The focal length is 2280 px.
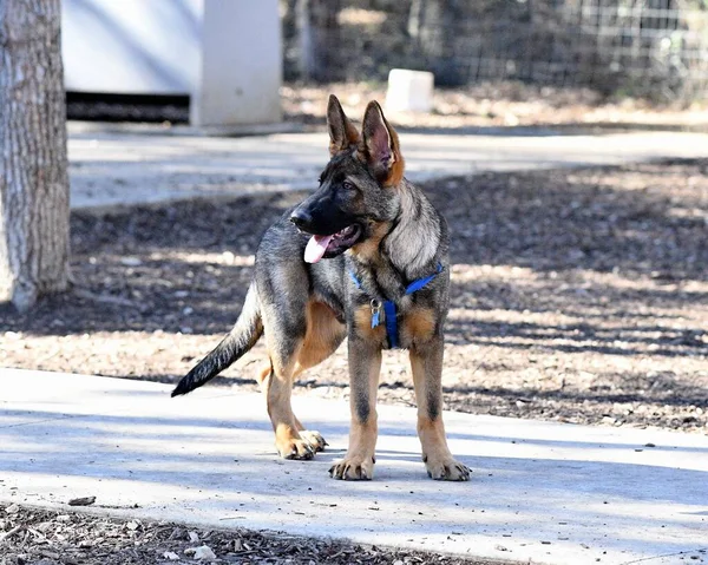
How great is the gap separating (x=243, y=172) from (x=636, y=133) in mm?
9033

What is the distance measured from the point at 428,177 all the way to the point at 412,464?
1329 cm

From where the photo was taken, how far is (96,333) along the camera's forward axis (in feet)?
47.2

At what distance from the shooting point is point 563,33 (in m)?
39.7

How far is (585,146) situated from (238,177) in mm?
6247

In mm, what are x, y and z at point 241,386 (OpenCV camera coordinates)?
(-618, 570, 12520)

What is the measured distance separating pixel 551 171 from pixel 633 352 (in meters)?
10.0

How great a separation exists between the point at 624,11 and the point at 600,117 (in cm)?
454

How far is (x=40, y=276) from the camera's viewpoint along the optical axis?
593 inches

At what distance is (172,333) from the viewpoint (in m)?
14.6

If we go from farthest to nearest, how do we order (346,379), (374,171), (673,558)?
(346,379) > (374,171) > (673,558)

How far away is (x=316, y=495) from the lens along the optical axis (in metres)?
8.59

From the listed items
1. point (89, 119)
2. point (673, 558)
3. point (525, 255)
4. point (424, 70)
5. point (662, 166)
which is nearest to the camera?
point (673, 558)

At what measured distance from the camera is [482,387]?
12.5 metres

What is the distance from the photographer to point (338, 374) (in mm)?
13001

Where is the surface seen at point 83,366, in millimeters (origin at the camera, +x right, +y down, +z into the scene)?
(-1538, 476, 12966)

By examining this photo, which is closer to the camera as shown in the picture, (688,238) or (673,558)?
(673,558)

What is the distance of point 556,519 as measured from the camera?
8140 mm

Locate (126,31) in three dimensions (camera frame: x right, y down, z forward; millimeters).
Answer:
(-2808, -3107, 28216)

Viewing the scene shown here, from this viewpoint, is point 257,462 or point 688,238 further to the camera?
point 688,238

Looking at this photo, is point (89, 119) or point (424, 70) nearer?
point (89, 119)

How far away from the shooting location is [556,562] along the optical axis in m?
7.33

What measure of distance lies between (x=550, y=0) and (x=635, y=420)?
29584 mm
